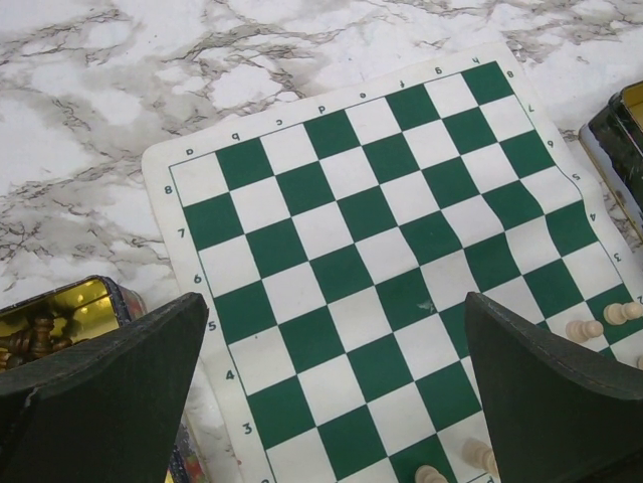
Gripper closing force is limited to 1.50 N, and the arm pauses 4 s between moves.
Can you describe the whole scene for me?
A green and white chess mat lies on a surface with a marble pattern, with a few pale chess pieces towards its lower right. An open tin with a shiny gold inside holds dark brown pieces at the left, and part of another tin shows at the right edge. Two dark gripper fingers reach in from the lower left and lower right.
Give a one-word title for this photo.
Chess
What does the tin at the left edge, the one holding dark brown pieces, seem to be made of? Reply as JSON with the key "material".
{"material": "metal"}
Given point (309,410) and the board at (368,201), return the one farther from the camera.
The board at (368,201).
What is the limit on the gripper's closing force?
1.50 N
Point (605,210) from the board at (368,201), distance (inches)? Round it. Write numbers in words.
Eight inches.
